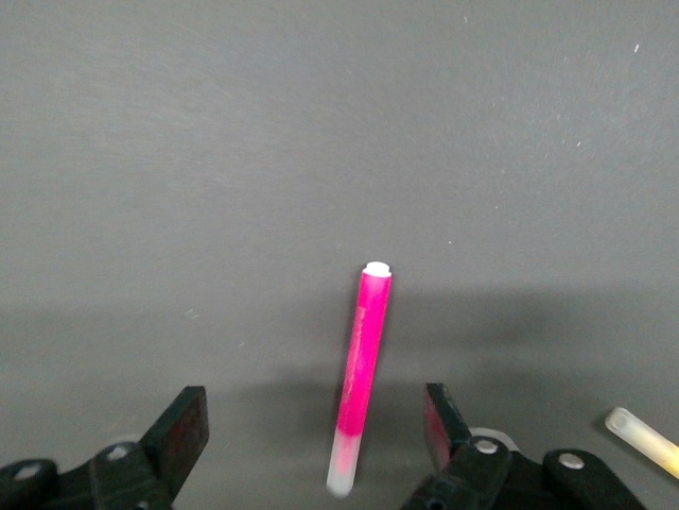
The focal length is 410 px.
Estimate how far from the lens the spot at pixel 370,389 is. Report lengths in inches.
approx. 9.2 in
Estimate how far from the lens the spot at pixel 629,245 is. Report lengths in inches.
approx. 9.2 in
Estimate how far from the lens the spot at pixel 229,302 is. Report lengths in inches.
approx. 9.1 in
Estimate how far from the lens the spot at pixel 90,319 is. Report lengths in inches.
approx. 9.1 in
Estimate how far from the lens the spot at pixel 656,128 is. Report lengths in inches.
approx. 9.0 in
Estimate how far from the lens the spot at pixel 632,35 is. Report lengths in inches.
approx. 8.7 in
